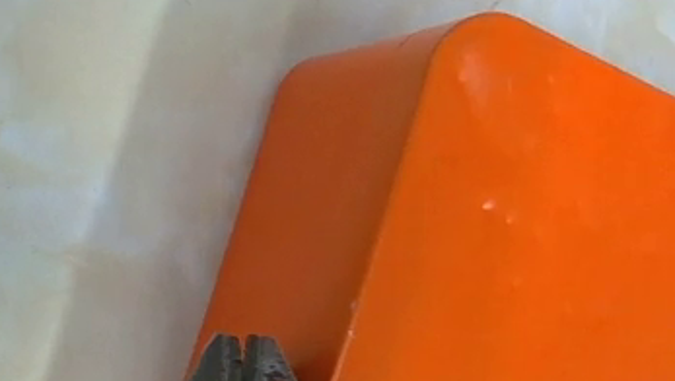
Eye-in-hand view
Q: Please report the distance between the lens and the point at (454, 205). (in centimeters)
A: 14.8 cm.
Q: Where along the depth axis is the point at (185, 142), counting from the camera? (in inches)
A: 7.6 in.
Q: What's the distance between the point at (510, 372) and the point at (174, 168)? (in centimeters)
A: 8.8 cm.
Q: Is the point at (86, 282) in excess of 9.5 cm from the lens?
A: Yes.
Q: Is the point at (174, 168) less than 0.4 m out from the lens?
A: Yes.
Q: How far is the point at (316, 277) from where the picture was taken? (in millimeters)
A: 156 mm.
